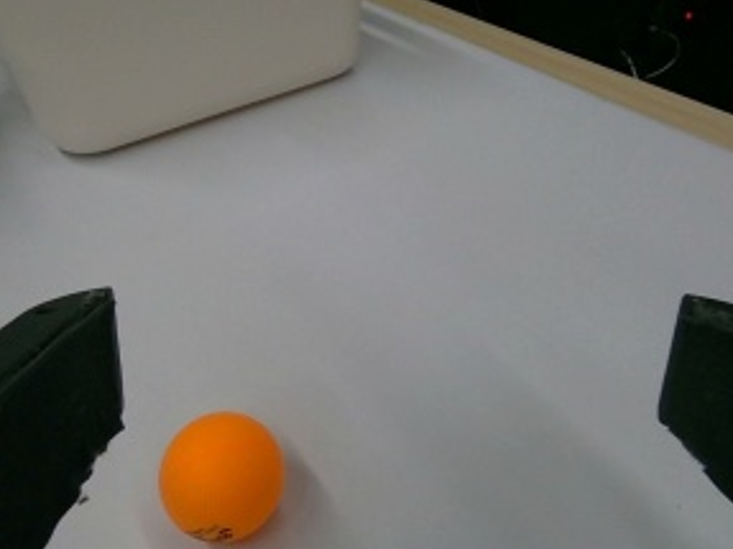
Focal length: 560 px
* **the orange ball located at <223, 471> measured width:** 4 cm
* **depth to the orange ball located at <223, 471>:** 17 cm
